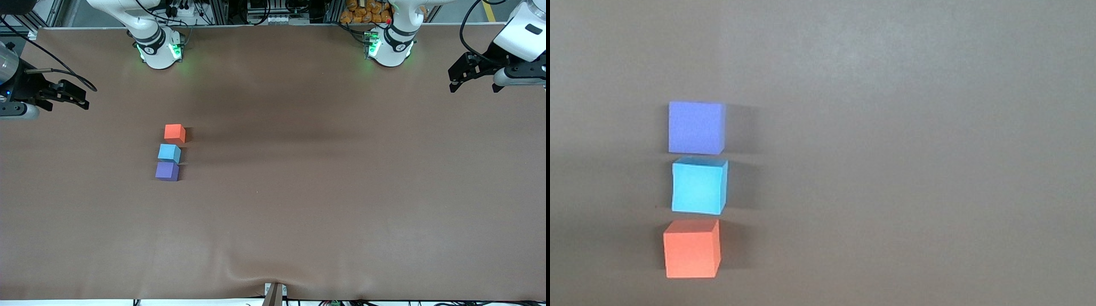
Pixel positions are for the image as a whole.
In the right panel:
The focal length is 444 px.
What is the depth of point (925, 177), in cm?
58.9
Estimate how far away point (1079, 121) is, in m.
0.57
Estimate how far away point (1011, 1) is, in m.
0.54
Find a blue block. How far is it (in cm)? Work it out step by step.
Pixel: (701, 185)
Edges: (699, 213), (701, 162)
Size in pixels = √((701 - 699)² + (213 - 162)²) = 51 px
Real size ≈ 6.4 cm
Depth = focal length × real size / size in pixels = 444 × 6.4 / 51 = 55.7 cm
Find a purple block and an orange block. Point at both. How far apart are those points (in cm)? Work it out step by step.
Purple block: pixel (695, 128), depth ≈ 52.1 cm
Orange block: pixel (690, 248), depth ≈ 55.7 cm
Difference in the image plane ≈ 14.7 cm
Depth difference = 55.7 - 52.1 = 3.6 cm
Total distance = √(difference in the image plane² + depth difference²) = √(14.7² + 3.6²) = 15.1 cm
